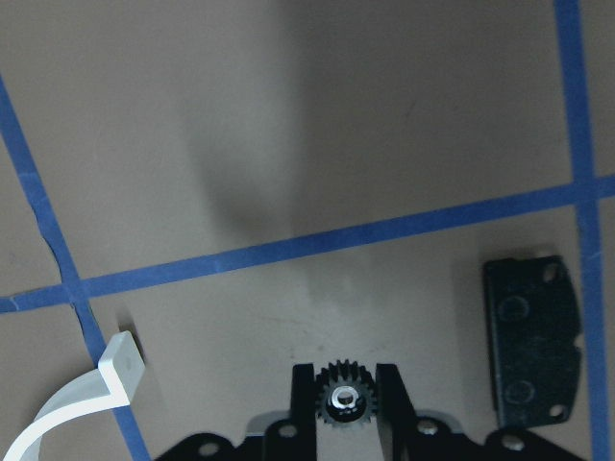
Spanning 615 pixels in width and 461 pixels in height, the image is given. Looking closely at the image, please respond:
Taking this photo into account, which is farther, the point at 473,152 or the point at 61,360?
the point at 61,360

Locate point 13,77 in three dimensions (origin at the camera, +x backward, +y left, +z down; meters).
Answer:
(-0.166, 0.112, -0.057)

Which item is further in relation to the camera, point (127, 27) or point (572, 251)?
point (572, 251)

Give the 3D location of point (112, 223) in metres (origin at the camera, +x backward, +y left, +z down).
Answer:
(-0.187, 0.083, -0.003)

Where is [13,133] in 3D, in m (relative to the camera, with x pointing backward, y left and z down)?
(-0.175, 0.118, -0.038)

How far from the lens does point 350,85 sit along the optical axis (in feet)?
0.56

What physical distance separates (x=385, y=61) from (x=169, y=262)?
12.0 cm

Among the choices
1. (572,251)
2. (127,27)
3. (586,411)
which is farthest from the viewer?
(586,411)

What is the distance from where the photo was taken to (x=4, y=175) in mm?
177

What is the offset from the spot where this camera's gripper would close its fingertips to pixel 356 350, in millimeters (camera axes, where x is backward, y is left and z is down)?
(-41, -8, -4)

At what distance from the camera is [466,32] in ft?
0.53

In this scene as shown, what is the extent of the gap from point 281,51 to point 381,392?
0.12 m

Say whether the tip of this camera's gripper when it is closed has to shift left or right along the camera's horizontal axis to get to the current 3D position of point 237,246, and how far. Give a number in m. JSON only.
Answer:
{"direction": "left", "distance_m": 0.043}

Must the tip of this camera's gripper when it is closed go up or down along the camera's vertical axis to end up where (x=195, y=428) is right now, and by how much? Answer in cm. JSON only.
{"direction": "down", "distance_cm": 3.8}

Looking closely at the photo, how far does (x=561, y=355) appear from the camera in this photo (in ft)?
0.63

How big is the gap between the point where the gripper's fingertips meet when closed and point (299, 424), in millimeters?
46

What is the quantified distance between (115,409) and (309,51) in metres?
0.18

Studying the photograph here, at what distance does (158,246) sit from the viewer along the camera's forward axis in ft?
0.62

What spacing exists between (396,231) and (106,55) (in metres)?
0.13

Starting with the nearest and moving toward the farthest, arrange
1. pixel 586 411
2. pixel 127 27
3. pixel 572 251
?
pixel 127 27, pixel 572 251, pixel 586 411

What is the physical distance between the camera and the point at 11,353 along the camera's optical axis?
0.654 ft

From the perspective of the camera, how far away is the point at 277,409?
211 mm

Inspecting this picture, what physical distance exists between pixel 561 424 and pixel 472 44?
17.6 cm

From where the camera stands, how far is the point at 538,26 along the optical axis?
161 millimetres

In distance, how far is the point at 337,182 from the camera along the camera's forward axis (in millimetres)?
181

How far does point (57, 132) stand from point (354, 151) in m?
0.12
